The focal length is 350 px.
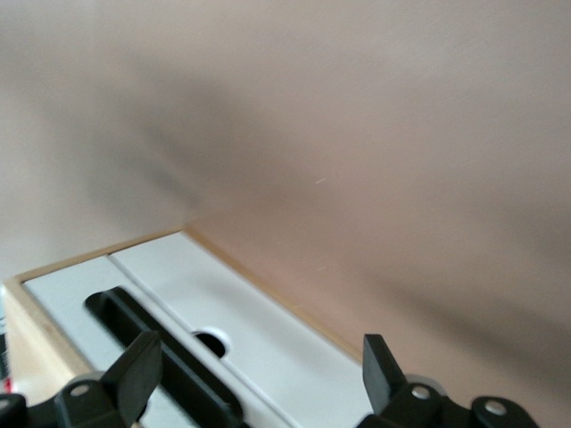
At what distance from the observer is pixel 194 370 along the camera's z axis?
26.5 centimetres

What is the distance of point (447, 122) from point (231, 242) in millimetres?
271

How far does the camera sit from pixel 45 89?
23.43 inches

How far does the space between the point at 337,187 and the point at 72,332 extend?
0.263 m

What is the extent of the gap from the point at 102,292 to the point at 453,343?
31.9cm

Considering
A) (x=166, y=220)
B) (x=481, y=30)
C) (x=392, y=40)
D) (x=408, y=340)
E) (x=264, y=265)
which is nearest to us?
(x=481, y=30)

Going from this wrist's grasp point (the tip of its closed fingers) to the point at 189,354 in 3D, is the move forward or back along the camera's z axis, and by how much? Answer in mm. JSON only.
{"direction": "forward", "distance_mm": 118}

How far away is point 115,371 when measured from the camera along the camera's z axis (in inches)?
4.60

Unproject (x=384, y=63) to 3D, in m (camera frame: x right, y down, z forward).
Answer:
(0.078, -0.122, 0.276)

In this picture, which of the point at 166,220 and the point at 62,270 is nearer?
the point at 62,270

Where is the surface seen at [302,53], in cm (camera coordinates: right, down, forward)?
(1.4, -14.7, 31.3)

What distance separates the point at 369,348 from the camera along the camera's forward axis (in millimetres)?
135

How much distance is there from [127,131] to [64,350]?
0.320m

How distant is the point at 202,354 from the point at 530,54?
33.3cm

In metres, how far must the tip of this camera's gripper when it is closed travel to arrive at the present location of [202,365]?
0.139

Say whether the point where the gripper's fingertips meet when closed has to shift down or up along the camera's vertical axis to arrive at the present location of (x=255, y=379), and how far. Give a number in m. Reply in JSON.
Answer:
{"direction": "down", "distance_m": 0.082}

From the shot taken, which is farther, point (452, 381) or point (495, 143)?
point (452, 381)

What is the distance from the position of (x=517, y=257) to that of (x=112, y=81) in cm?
52.5

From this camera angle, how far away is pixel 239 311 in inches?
14.24

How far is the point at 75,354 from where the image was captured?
27.2 centimetres

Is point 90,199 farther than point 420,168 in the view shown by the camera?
Yes

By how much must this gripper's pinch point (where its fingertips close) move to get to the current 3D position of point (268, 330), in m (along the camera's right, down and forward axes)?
(-0.008, 0.057, 0.187)

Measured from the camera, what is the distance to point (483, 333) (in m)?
0.281

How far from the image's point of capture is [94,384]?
11.0 centimetres

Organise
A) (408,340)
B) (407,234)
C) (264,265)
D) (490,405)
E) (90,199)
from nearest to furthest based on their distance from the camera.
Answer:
(490,405) < (407,234) < (408,340) < (264,265) < (90,199)

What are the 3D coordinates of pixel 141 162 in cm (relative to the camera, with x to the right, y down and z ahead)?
(-20.8, -7.5, 48.8)

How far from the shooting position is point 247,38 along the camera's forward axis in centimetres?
34.2
